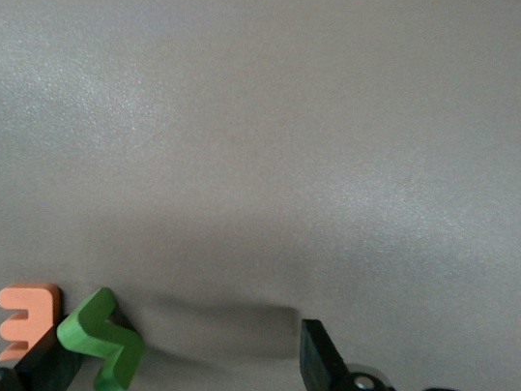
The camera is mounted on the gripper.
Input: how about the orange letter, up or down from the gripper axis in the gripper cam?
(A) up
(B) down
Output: (A) up
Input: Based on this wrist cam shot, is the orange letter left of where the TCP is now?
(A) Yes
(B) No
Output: (A) Yes
